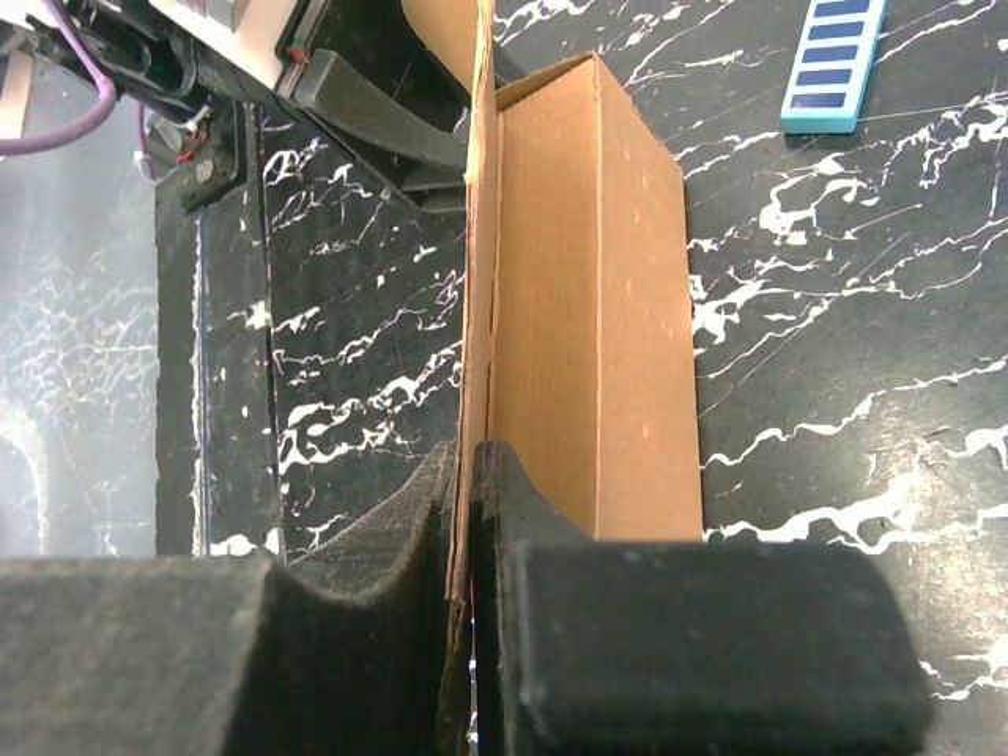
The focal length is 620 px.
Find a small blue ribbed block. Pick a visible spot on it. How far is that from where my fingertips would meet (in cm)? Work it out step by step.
Where the fingertips would meet: pixel (471, 453), depth ≈ 14.9 cm
Small blue ribbed block: pixel (827, 82), depth ≈ 26.0 cm
Forward = object depth - fingertip depth = 26.0 - 14.9 = 11.1 cm
Right of the fingertips ≈ 14.5 cm
Down from the fingertips ≈ -14.4 cm
Straight-line distance = sqrt(forward^2 + right^2 + down^2) = sqrt(11.1^2 + 14.5^2 + (-14.4)^2) = 23.3 cm
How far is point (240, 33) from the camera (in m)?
0.223
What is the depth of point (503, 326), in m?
0.214
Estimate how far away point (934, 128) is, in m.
0.248
